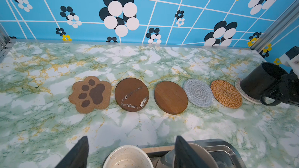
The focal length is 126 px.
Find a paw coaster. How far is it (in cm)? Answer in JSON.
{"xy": [90, 94], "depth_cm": 38.3}
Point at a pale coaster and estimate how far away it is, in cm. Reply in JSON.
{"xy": [249, 98], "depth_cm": 43.9}
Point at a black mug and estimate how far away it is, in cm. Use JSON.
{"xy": [261, 80], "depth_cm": 40.5}
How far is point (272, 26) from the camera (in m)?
0.598
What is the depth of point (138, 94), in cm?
39.8
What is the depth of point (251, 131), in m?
0.377
